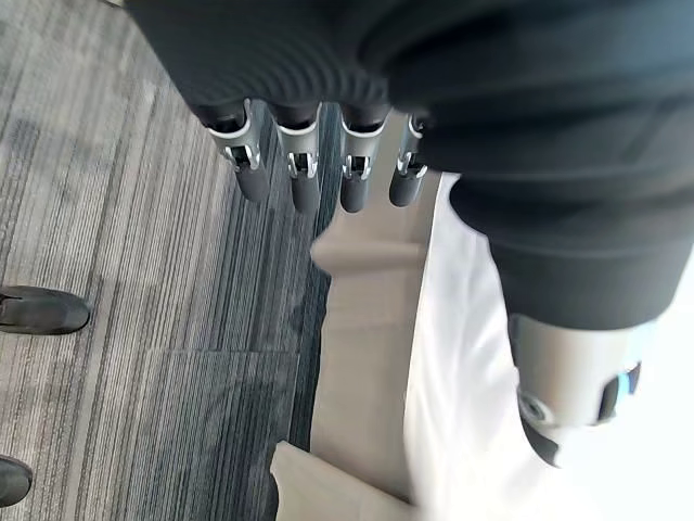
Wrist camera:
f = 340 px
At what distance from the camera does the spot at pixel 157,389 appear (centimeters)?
It's about 71 cm away.
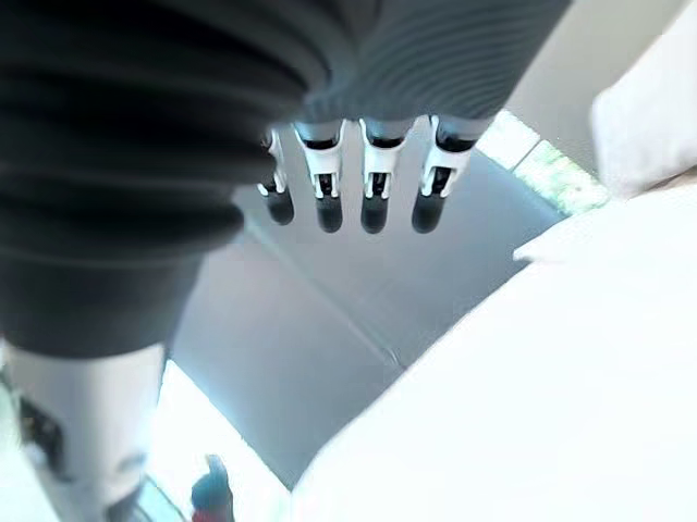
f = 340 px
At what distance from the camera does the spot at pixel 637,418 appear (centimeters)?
It's about 13 cm away.
